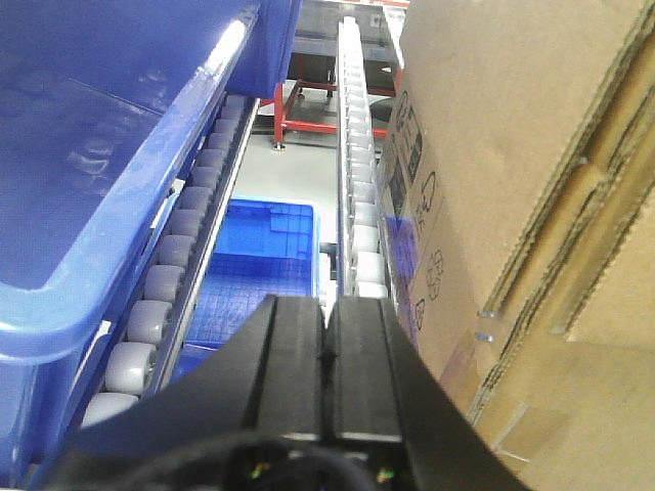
the large blue bin at (92,153) distance to camera (metres): 0.48
larger camera distance the box at (532,205) or pixel (464,150): pixel (464,150)
the box at (532,205) to the large blue bin at (92,153) straight line (metres): 0.42
pixel (442,361)/pixel (137,427) farther from lens: pixel (442,361)
